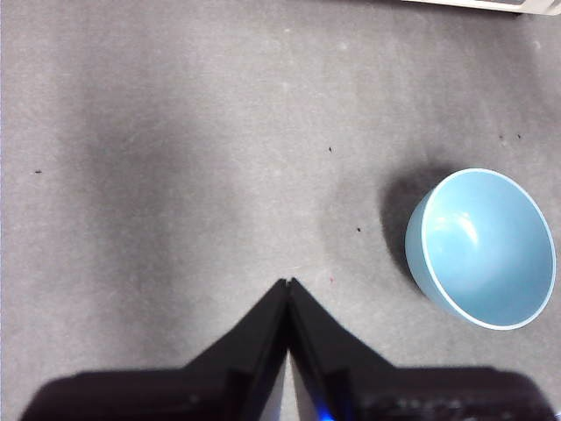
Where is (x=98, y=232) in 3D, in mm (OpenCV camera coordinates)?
(-128, 15, 272)

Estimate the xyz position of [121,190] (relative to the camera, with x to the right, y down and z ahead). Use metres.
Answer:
(-0.117, -0.014, 0.283)

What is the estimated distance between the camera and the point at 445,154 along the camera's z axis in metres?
0.377

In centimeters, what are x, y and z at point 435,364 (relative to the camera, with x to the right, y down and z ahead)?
(11.9, 12.4, 32.3)

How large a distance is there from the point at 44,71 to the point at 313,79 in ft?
0.686

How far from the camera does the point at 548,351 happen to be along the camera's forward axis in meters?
0.359

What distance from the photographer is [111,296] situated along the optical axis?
0.265 metres

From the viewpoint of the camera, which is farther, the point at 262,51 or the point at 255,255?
the point at 262,51

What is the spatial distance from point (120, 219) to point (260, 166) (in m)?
0.111

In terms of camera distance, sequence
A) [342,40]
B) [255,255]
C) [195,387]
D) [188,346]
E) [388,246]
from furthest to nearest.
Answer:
[342,40]
[388,246]
[255,255]
[188,346]
[195,387]

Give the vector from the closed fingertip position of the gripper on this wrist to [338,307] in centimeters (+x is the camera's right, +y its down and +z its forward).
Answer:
(3.9, 4.5, 18.7)

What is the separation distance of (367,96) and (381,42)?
6.4 cm

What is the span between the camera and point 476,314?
0.996 feet

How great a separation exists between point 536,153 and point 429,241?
0.170 metres

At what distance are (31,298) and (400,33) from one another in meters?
0.385

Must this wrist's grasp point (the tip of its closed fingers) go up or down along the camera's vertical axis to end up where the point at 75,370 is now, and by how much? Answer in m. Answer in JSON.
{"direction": "down", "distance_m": 0.070}

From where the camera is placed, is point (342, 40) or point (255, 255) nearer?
point (255, 255)

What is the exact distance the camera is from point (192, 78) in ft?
1.048

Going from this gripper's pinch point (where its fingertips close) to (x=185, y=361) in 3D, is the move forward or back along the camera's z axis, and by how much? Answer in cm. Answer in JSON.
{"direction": "forward", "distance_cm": 14.5}

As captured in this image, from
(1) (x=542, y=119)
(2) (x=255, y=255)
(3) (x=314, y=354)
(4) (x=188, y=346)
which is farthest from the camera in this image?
(1) (x=542, y=119)

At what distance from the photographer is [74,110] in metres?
0.287

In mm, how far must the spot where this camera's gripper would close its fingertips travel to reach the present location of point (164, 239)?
183

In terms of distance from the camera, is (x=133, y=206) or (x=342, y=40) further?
(x=342, y=40)

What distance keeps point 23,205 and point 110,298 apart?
8.4 cm

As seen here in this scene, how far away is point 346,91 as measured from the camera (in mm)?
360

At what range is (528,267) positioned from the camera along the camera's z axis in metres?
0.321

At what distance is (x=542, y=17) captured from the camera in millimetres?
468
